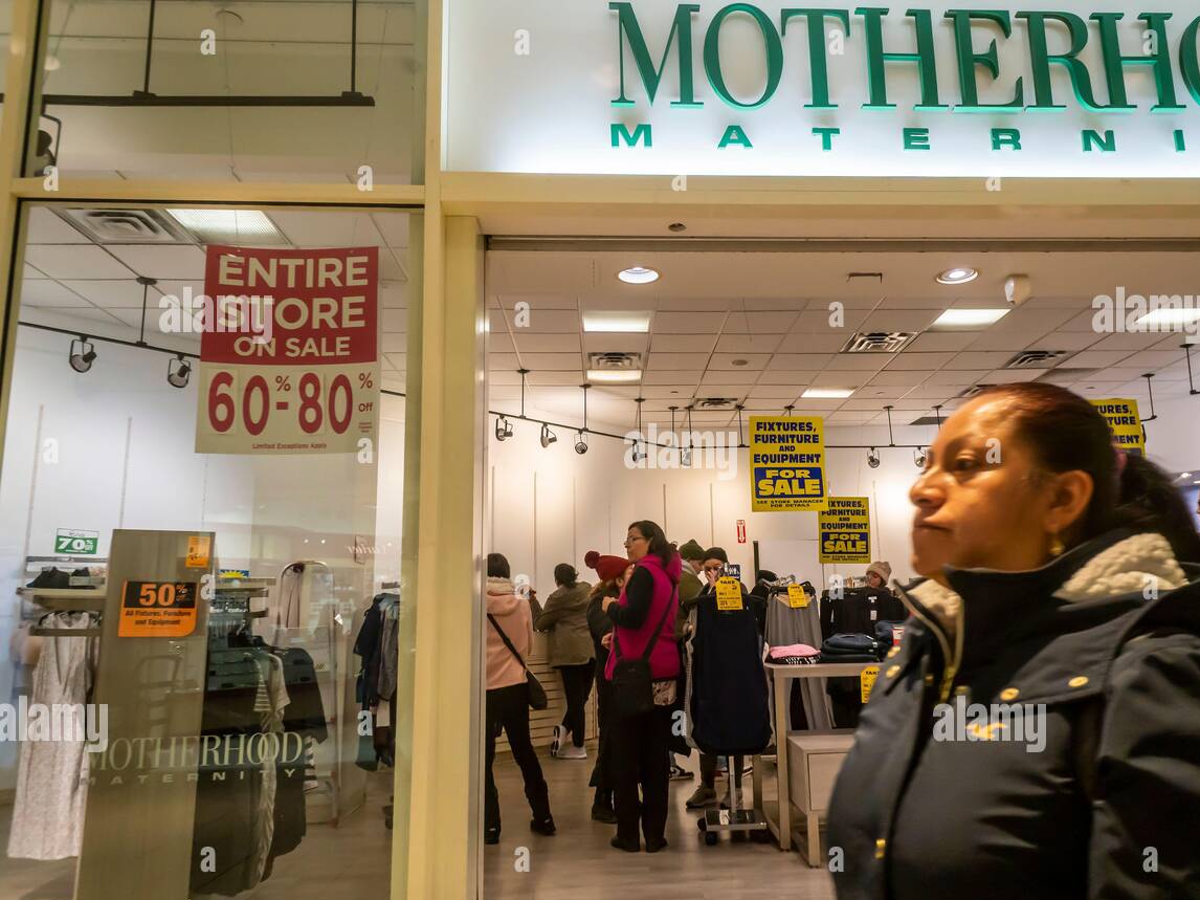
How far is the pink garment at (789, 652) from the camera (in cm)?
421.5
